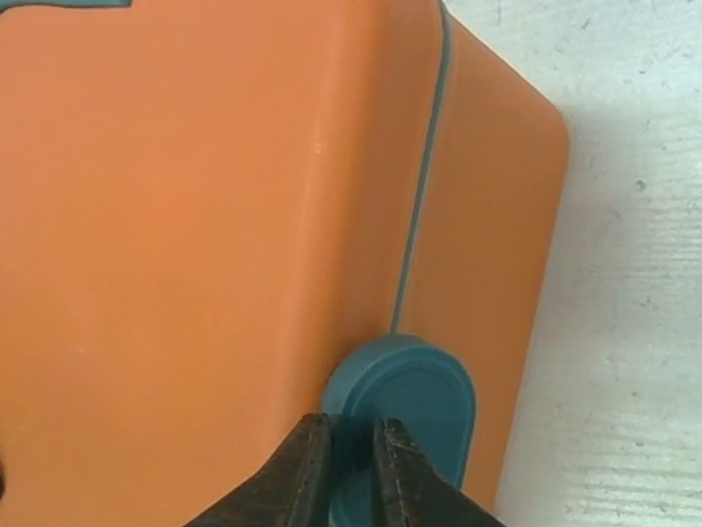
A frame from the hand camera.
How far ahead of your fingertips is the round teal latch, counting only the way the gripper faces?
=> ~0.009 meters.
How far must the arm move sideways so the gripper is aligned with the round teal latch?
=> Right: 0.011 meters.
